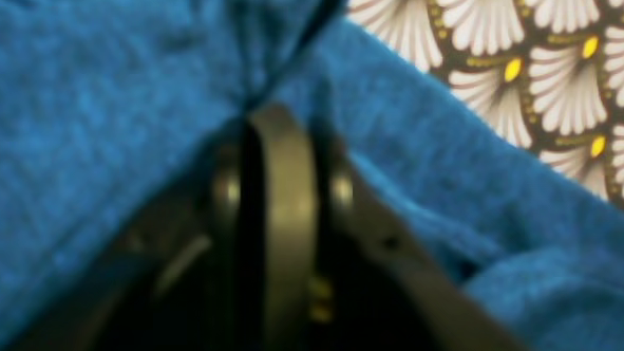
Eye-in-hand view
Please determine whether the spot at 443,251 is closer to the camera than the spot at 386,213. No.
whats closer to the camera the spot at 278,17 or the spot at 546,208 spot at 278,17
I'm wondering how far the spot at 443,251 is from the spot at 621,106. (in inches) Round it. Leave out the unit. 3
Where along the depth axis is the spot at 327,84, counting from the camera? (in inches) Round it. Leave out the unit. 4
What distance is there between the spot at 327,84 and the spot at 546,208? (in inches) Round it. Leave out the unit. 3
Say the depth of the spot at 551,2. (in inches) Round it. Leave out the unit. 6
